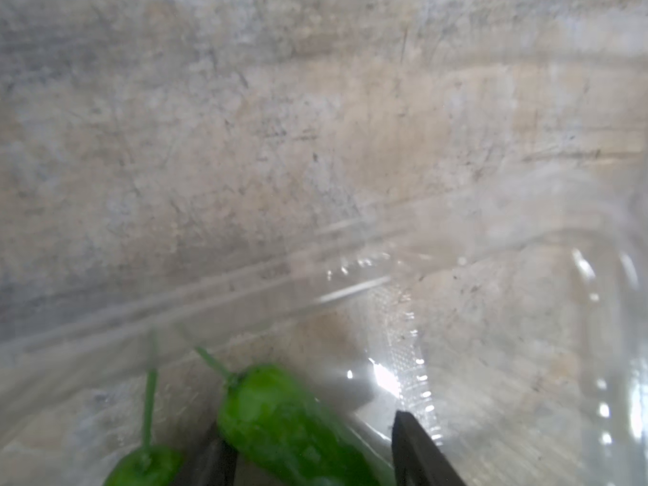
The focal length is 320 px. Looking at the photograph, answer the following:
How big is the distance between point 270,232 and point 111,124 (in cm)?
4.7

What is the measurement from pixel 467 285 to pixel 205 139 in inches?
3.62

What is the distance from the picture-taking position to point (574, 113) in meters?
0.111

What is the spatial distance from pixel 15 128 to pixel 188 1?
0.168 feet

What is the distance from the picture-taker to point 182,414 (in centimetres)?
9.2

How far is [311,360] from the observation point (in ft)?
0.327

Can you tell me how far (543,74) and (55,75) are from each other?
0.139m

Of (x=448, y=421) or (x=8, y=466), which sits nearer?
(x=8, y=466)

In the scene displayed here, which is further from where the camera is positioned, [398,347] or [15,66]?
[398,347]

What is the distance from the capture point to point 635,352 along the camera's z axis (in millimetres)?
130

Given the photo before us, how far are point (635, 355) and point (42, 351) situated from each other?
0.205 meters

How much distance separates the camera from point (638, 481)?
5.52 inches

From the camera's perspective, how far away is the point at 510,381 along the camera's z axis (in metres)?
0.118

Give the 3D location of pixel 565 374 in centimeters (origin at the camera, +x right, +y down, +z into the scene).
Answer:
(9.2, 4.7, 12.3)

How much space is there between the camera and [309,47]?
9.0 cm

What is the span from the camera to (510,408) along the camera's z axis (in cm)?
11.9

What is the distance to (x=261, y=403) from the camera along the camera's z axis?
0.257 ft

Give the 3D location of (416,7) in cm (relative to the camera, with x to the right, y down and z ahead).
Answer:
(2.7, -6.3, 9.5)

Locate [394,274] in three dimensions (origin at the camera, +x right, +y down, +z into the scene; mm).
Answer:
(22, 10, 103)

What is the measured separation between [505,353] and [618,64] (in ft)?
0.329

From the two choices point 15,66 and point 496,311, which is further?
point 496,311
